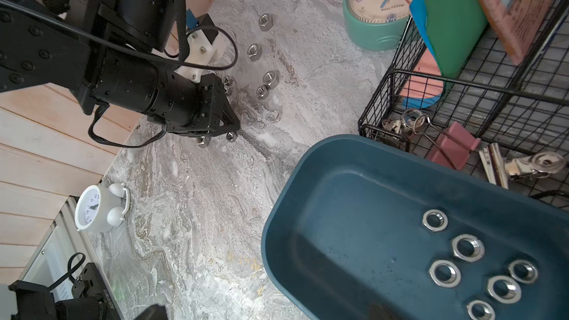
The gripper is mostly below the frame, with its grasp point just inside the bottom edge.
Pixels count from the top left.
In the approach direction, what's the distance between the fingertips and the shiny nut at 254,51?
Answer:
approx. 40.4 centimetres
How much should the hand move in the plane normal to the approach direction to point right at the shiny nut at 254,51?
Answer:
3.2 centimetres to the left, 11.8 centimetres up
